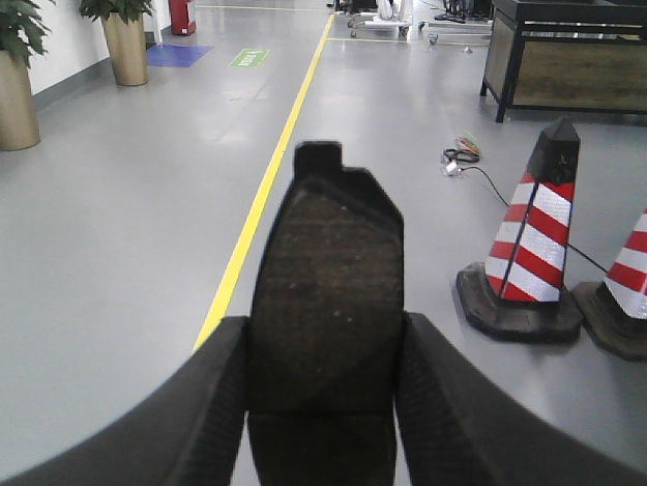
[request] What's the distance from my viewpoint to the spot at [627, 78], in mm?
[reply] Approx. 3151 millimeters
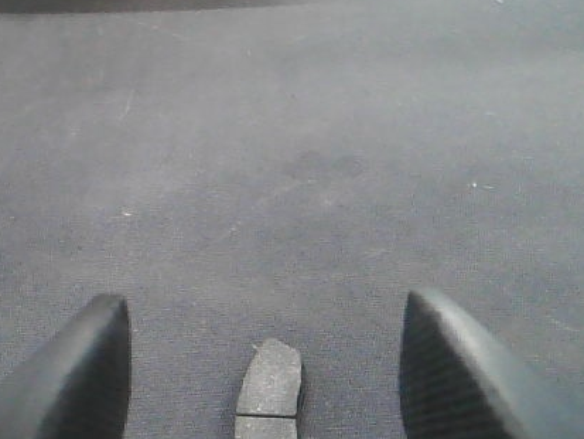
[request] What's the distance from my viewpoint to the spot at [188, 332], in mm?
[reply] Approx. 445 millimeters
